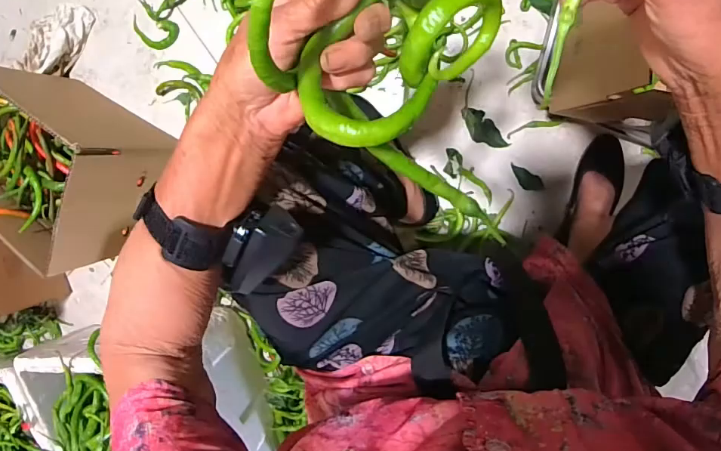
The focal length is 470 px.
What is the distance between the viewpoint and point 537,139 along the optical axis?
716mm

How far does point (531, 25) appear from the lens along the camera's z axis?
0.680 meters

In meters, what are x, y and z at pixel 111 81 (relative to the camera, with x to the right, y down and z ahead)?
(-0.510, -0.265, 0.815)

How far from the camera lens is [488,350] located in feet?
1.309

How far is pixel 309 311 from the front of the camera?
419 mm

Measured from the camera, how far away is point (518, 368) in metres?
0.381

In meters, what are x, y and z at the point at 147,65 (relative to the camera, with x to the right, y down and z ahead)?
(-0.420, -0.292, 0.800)

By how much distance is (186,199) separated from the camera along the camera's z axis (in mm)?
283

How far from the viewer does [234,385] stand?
75.0cm

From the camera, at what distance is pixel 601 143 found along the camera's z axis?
699mm

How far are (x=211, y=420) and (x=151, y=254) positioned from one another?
12.3 cm

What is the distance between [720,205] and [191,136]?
33.3 centimetres

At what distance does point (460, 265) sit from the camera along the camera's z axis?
1.716 feet

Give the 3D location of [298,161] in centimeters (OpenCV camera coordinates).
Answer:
(-5.2, -5.3, 38.4)

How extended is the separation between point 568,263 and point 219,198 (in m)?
0.381
